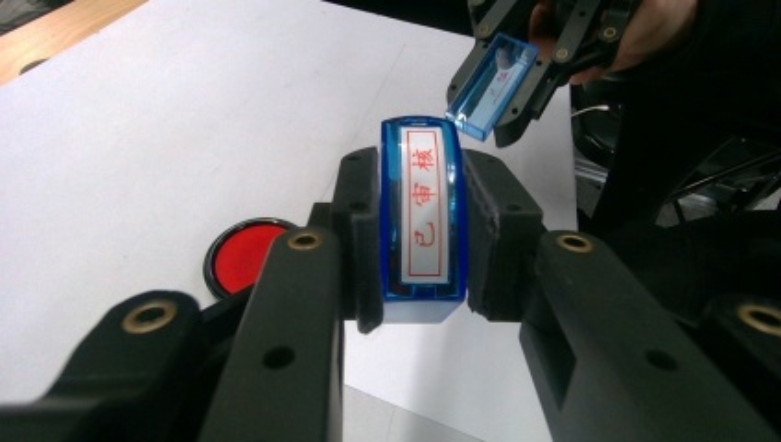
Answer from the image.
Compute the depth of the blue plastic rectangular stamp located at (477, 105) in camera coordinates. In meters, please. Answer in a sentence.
The blue plastic rectangular stamp located at (477, 105) lies at roughly 0.191 meters from the camera.
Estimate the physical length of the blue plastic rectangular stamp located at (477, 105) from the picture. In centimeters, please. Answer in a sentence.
The real-world length of the blue plastic rectangular stamp located at (477, 105) comes to approximately 5.1 centimeters.
